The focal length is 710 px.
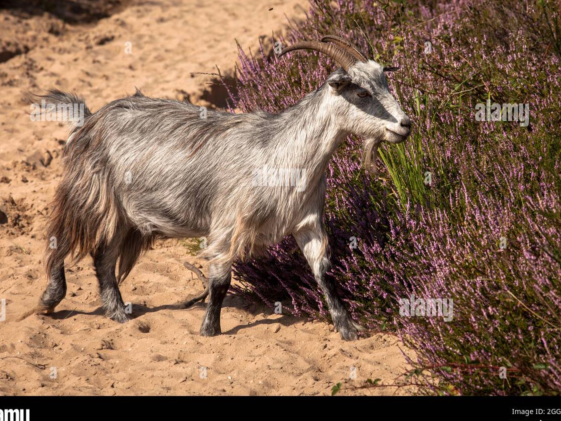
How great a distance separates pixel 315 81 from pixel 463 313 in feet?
9.75

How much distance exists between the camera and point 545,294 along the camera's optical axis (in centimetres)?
353

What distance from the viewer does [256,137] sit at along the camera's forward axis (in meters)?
4.62

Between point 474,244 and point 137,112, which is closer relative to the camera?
point 474,244

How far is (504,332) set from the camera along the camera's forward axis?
144 inches

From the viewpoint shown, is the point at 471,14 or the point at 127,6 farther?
the point at 127,6

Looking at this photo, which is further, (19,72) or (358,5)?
(19,72)

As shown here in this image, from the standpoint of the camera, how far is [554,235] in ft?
12.1

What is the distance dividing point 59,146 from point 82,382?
155 inches

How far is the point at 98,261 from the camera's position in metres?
5.20

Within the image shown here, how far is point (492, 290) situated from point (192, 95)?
15.9 ft

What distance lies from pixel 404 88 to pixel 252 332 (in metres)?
2.26

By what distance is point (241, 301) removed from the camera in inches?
214

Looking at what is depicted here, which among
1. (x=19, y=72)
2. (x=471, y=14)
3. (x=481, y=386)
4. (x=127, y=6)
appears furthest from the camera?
(x=127, y=6)

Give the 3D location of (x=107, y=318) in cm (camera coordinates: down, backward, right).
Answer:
(78, -516, -125)

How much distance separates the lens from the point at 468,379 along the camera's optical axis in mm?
3589

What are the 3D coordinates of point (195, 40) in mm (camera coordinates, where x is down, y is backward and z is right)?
(-2300, -9649, -1159)

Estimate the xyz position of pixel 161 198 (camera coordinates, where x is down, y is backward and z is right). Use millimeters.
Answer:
(-79, -4775, -796)

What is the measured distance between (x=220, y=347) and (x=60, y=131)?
4213 millimetres

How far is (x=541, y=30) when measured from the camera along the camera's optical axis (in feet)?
19.7

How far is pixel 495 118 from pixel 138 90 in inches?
101

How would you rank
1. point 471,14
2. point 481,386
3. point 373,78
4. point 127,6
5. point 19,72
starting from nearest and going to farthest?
point 481,386 < point 373,78 < point 471,14 < point 19,72 < point 127,6

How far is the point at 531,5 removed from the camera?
20.9 ft
